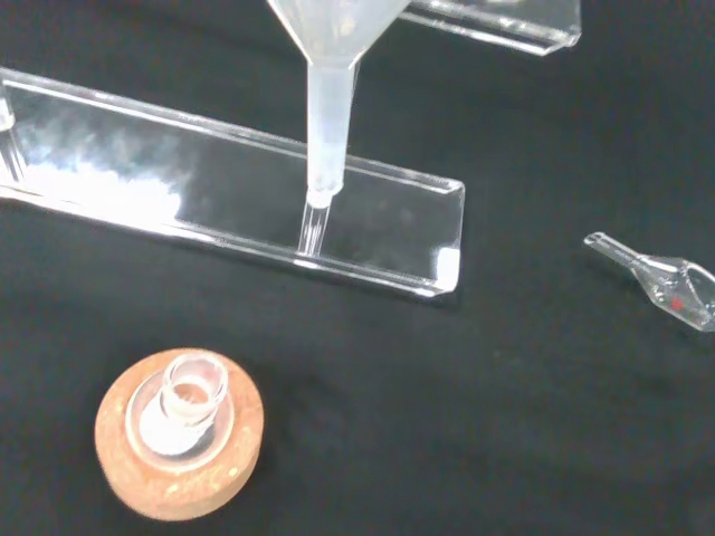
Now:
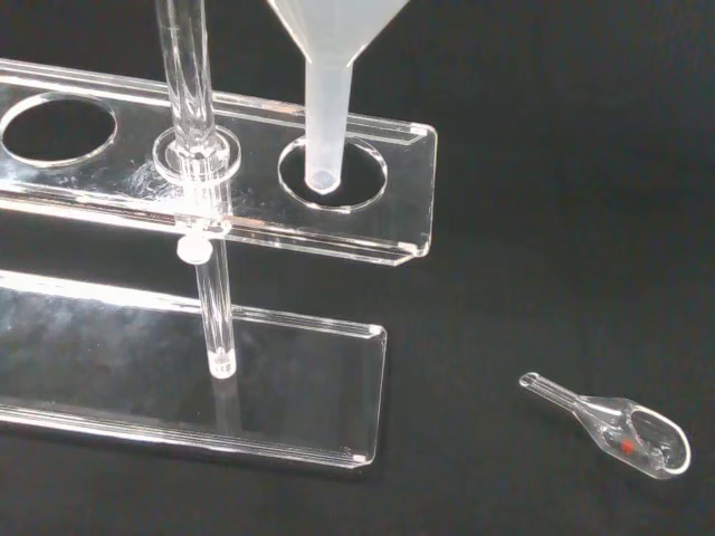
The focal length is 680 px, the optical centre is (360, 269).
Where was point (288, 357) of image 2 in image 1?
[375, 199]
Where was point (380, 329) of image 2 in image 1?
[459, 185]
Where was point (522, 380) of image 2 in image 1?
[587, 238]
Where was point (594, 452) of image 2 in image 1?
[648, 306]
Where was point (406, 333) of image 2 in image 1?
[481, 191]
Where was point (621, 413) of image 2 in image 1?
[677, 270]
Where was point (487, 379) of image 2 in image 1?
[554, 237]
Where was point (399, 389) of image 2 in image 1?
[475, 236]
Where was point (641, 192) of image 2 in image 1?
[695, 97]
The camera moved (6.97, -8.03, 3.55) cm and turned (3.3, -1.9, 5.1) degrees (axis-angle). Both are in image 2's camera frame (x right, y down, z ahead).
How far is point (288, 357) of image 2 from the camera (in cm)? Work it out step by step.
Match in image 1: (375, 199)
Lens distortion: small
With the camera's turn undone = (375, 199) rotated by (-3.3, 1.9, -5.1) degrees = (393, 236)
Parallax in y = 236 - 357 = -121 px
Pixels from centre = 236 - 269 = -33 px
Depth = (focal length * move down - pixels from centre * move ahead) / parallax = (680 * (-8.03) - (-33) * 3.55) / (-121) = (-5460.4 - (-117.15)) / (-121) = -5343.25 / (-121) = 44.2 cm
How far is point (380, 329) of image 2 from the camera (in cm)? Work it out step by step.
Match in image 1: (459, 185)
Lens distortion: small
With the camera's turn undone = (459, 185) rotated by (-3.3, 1.9, -5.1) degrees = (475, 215)
Parallax in y = 215 - 329 = -114 px
Pixels from centre = 215 - 269 = -54 px
Depth = (focal length * move down - pixels from centre * move ahead) / parallax = (680 * (-8.03) - (-54) * 3.55) / (-114) = (-5460.4 - (-191.7)) / (-114) = -5268.7 / (-114) = 46.2 cm
